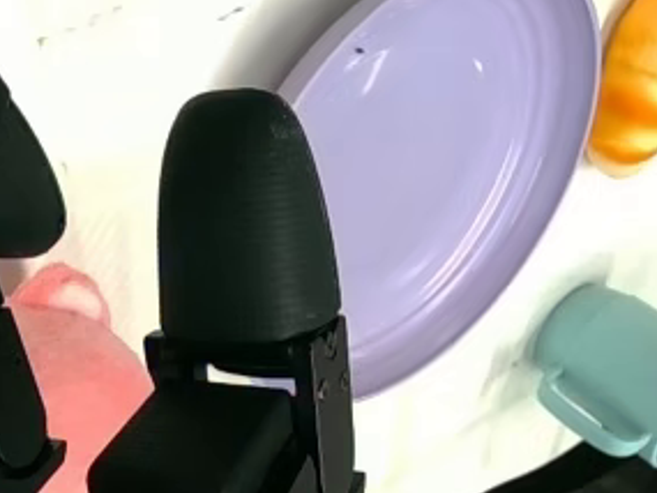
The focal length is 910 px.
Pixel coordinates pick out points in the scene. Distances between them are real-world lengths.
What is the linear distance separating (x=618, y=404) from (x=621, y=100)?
169mm

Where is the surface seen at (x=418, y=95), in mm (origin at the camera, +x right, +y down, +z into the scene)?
(33, -56, 359)

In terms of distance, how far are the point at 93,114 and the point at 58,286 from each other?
0.167 feet

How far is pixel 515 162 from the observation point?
422 millimetres

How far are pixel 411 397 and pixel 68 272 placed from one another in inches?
10.42

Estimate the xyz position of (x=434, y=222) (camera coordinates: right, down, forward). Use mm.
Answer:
(46, -10, 410)

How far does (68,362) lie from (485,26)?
0.687 feet

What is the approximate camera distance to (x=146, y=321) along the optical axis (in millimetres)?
319

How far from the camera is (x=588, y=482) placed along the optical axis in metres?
1.111

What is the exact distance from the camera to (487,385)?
540 millimetres

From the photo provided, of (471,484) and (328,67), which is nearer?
(328,67)

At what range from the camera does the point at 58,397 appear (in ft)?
0.773

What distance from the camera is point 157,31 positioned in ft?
0.871

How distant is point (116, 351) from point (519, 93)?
0.220 m

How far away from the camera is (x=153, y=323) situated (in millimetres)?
322

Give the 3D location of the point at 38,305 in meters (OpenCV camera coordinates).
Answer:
(-0.082, 0.016, 0.250)

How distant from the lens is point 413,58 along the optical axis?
0.345m

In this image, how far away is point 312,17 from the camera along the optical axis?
0.305 meters

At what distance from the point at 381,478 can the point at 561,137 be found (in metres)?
0.210
